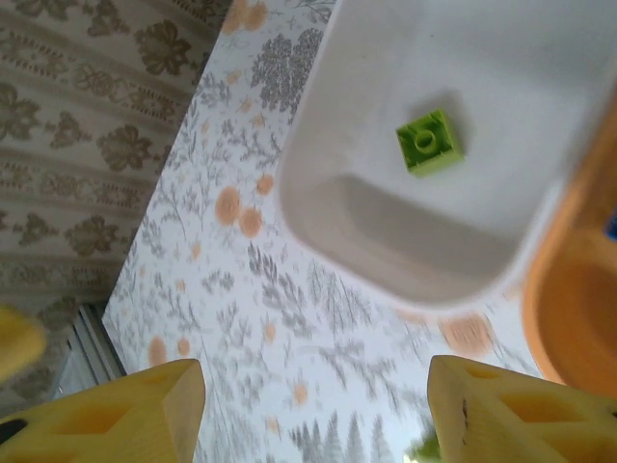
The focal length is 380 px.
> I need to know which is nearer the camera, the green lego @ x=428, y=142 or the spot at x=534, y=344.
The spot at x=534, y=344.
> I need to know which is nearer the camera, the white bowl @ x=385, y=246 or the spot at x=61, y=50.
The white bowl @ x=385, y=246.
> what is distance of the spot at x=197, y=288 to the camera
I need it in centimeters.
40.7cm.
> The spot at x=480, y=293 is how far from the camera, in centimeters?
16.7cm.
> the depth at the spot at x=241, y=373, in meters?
0.351m.
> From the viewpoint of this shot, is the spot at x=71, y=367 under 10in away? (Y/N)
N.
